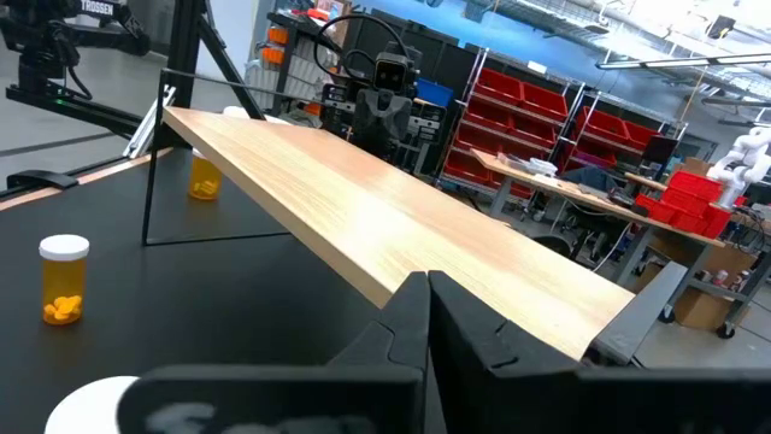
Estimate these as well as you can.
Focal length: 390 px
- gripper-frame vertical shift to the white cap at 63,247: Down: 5.6 cm.
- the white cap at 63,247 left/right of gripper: Left.
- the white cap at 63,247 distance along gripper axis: 14.6 cm.
